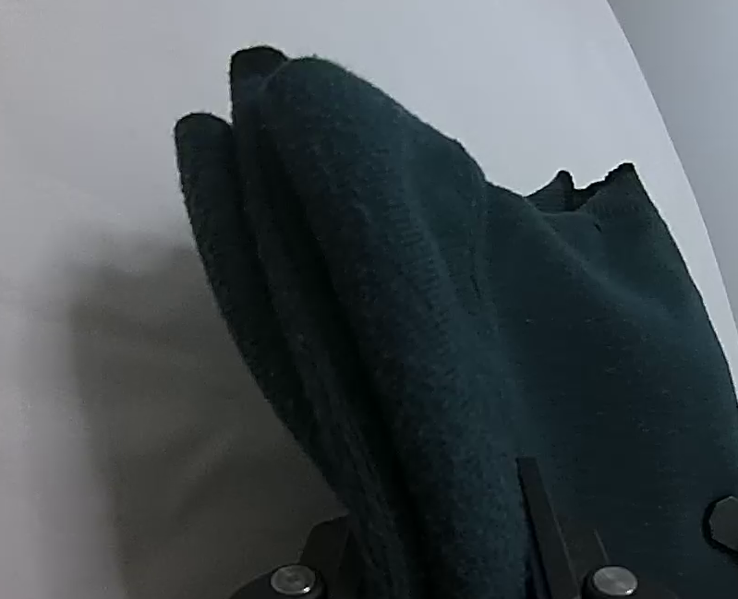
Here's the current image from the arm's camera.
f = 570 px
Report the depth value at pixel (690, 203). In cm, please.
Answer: 76.1 centimeters
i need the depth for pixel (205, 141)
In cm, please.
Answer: 11.2 centimeters
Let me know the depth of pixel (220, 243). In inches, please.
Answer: 4.1 inches
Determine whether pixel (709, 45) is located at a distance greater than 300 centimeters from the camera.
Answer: No
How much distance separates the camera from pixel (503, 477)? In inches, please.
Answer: 3.3 inches
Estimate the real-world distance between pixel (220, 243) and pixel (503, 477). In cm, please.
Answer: 6.6 centimeters
